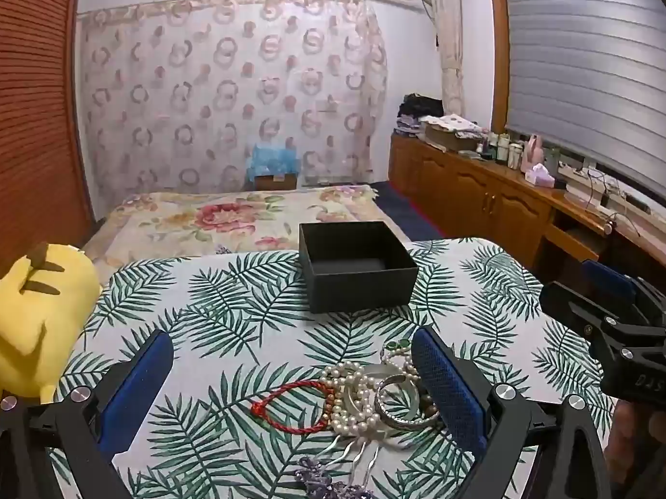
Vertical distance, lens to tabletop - 23.8 cm.
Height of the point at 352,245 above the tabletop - 2.3 cm.
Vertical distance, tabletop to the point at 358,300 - 1.8 cm.
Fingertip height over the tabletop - 14.3 cm.
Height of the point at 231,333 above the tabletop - 0.0 cm.
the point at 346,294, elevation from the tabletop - 2.9 cm.
